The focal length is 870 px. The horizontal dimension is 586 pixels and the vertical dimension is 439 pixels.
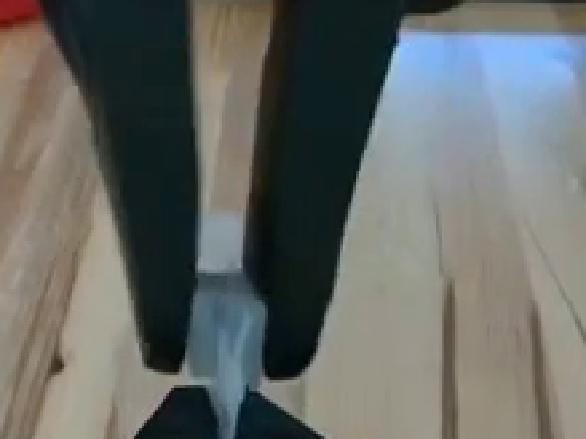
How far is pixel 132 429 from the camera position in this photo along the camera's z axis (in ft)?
1.01

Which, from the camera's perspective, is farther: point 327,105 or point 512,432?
point 512,432

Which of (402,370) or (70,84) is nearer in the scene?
(402,370)

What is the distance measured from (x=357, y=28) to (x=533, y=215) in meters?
0.33

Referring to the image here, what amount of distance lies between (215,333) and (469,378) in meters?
0.26

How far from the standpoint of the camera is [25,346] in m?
0.33

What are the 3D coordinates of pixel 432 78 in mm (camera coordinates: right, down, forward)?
(70, -74, 491)

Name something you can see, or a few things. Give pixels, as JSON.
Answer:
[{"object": "clear wrapper", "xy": [231, 333]}]

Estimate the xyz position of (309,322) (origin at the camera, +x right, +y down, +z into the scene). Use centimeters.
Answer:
(0.1, 1.2, 10.0)

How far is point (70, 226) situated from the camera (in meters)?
0.39

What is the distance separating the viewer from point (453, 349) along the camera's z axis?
350mm

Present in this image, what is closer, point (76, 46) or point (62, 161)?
point (76, 46)

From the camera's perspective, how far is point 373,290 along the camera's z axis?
370 millimetres

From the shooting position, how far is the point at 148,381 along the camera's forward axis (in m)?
0.33

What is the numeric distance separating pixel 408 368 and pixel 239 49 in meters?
0.24

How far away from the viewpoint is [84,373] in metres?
0.33

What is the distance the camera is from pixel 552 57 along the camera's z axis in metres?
0.51

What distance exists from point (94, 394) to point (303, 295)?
24.0cm
